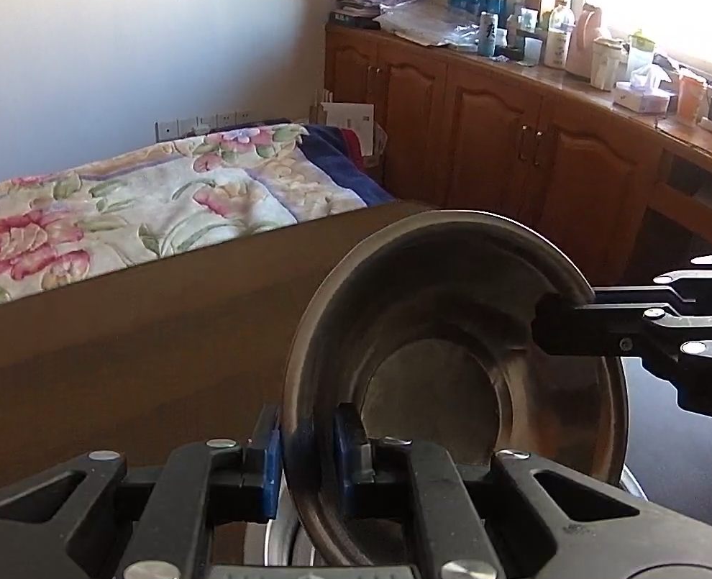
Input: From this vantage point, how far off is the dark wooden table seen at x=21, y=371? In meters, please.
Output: 0.30 meters
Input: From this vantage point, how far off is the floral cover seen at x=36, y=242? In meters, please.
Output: 0.93 meters
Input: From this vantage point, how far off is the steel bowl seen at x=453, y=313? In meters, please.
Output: 0.20 meters
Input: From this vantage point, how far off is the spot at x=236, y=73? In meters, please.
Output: 1.99 meters
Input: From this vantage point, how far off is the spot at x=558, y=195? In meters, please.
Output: 1.39 meters
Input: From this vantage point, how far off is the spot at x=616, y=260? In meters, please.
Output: 1.28 meters
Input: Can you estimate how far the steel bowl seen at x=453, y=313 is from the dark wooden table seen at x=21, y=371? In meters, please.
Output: 0.28 meters
